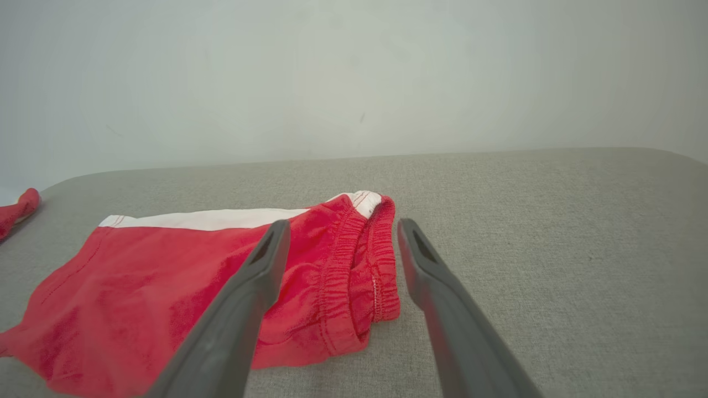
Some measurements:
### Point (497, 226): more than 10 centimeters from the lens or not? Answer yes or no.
yes

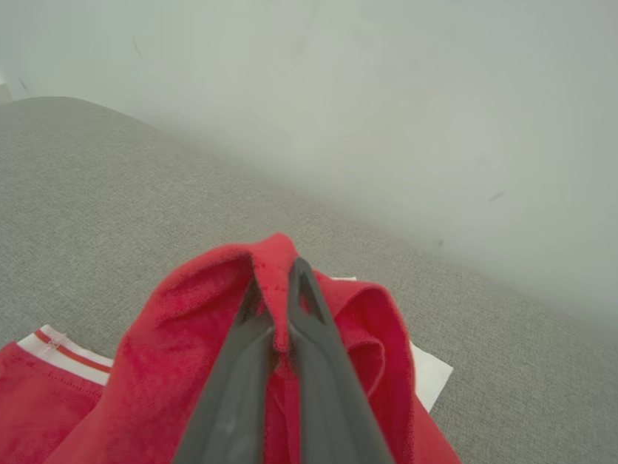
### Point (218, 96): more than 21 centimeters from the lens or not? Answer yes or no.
yes

